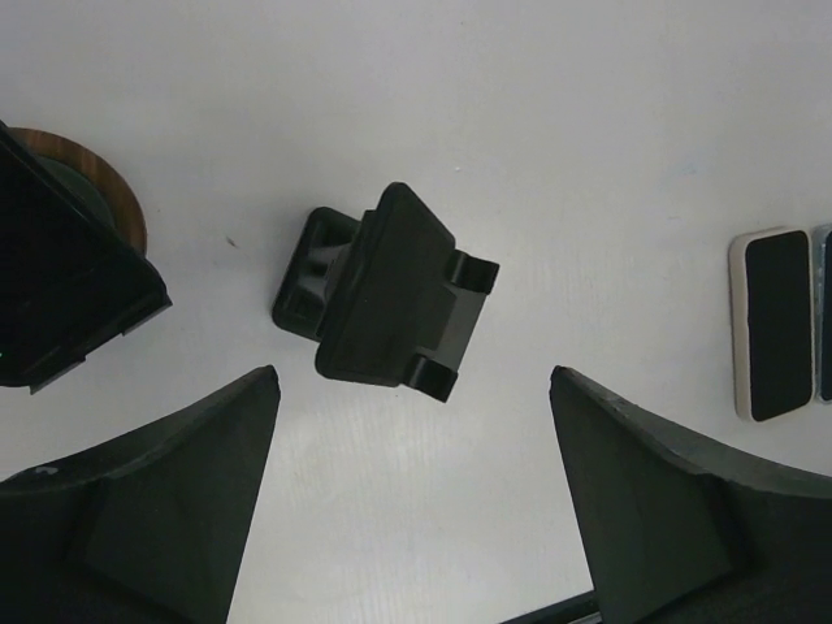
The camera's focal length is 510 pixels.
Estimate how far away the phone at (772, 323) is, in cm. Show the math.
True span ≈ 15.1 cm
Opposite edges: (769, 231), (777, 416)
Apparent span = √((777 - 769)² + (416 - 231)²) = 185 px
Distance = focal length · true span / apparent span = 510 · 15.1 / 185 = 41.6 cm
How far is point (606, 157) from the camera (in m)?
0.336
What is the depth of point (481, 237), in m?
0.312
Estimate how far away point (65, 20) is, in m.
0.229
